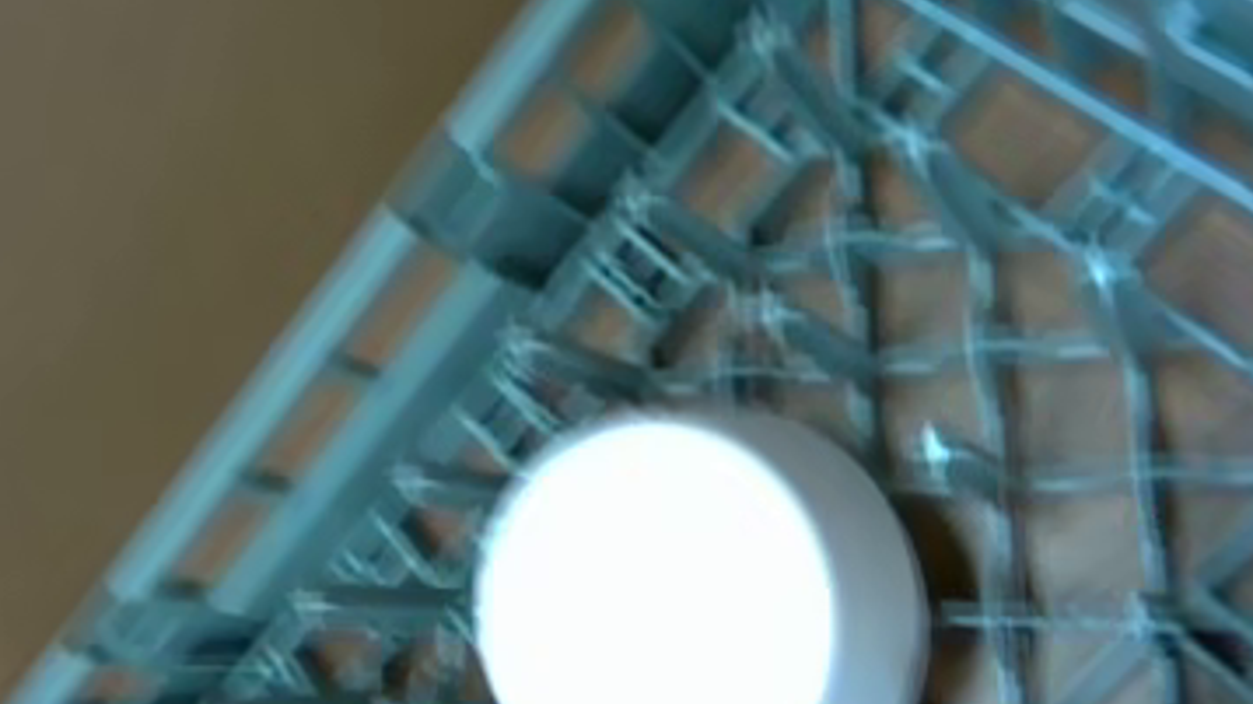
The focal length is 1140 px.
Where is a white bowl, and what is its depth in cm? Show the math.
Location: (698, 583)
Edges: (477, 615), (925, 606)
Size in pixels = sqrt((925 - 477)**2 + (615 - 606)**2) = 448 px
True size ~ 11.7 cm
Depth = focal length * true size / size in pixels = 1140 * 11.7 / 448 = 29.8 cm
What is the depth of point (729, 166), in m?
0.38
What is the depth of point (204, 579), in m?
0.40
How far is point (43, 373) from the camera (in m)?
0.42
